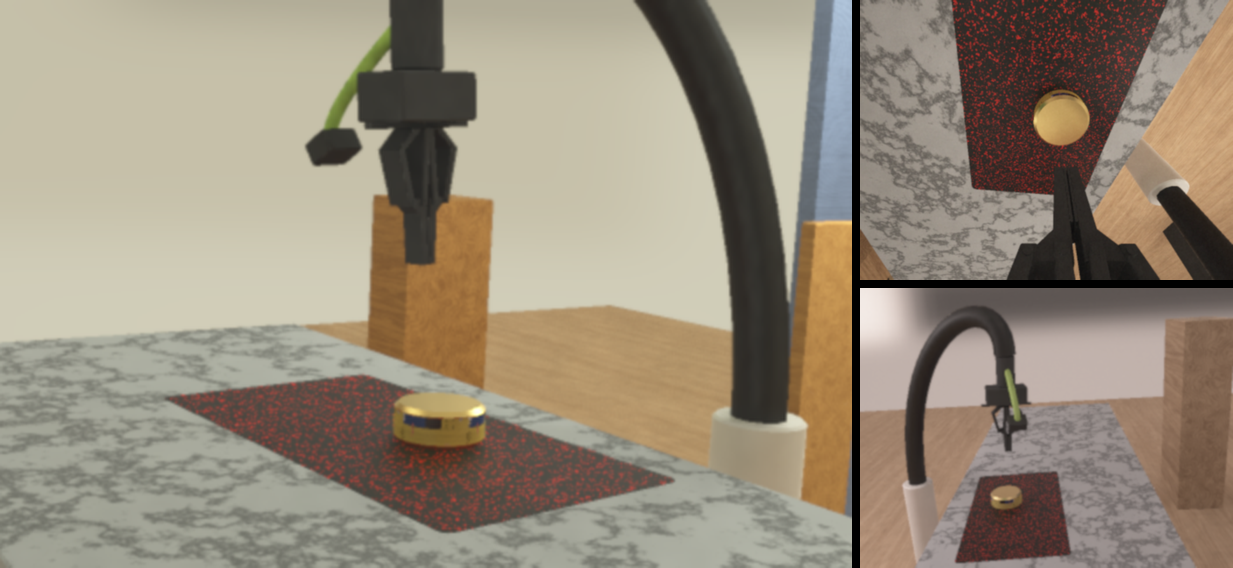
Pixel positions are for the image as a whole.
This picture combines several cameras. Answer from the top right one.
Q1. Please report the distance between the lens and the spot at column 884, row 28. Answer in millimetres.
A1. 202

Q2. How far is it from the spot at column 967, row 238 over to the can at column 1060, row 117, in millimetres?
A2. 468

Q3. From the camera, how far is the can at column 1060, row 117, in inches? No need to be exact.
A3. 9

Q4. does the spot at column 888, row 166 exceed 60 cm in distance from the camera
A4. no

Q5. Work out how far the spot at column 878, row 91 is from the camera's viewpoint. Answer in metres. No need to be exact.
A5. 0.24

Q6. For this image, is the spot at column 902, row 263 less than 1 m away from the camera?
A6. yes

